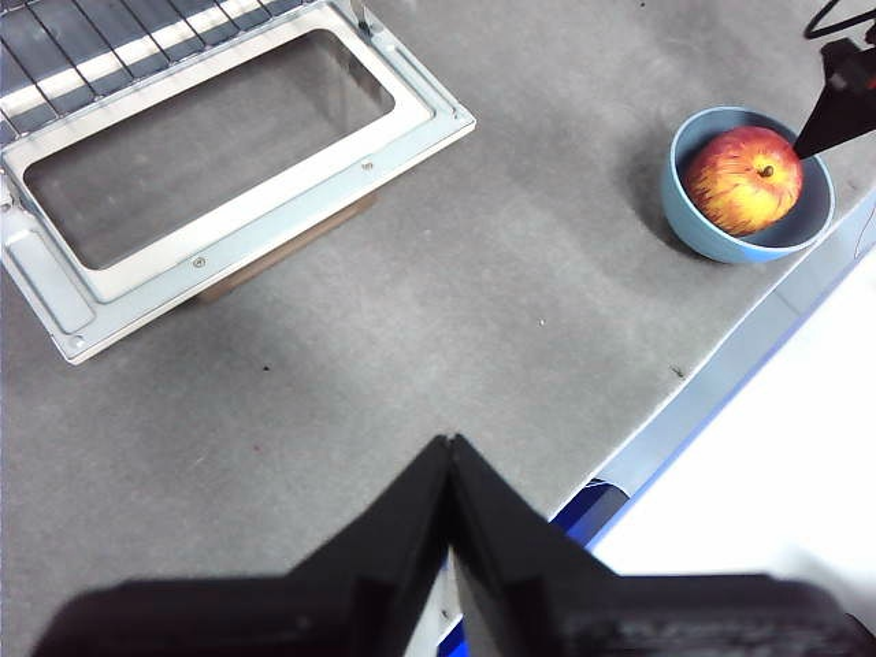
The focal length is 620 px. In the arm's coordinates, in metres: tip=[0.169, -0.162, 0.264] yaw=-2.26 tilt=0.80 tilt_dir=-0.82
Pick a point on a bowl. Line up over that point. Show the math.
Bowl: pixel (705, 230)
Going straight down, the gripper lands at: (394, 571)
Offset right in the picture ≈ 0.201 m
Offset up in the picture ≈ 0.212 m
Picture right, in the arm's axes = (cos(yaw), sin(yaw)) = (cos(-2.26), sin(-2.26)) = (-0.636, -0.772)
Picture up, in the arm's axes = (-sin(yaw), cos(yaw)) = (0.772, -0.636)
Move = offset right × picture right + offset up × picture up = 0.201 × (-0.636, -0.772) + 0.212 × (0.772, -0.636) = (0.036, -0.290) m
New position = tip + move = (0.169, -0.162) + (0.036, -0.290) = (0.205, -0.452) m
Distance to move = √(0.036² + (-0.290)²) = 0.292 m
Lined up before moving (within 0.02 m)? 0.292 ≥ 0.02, so no
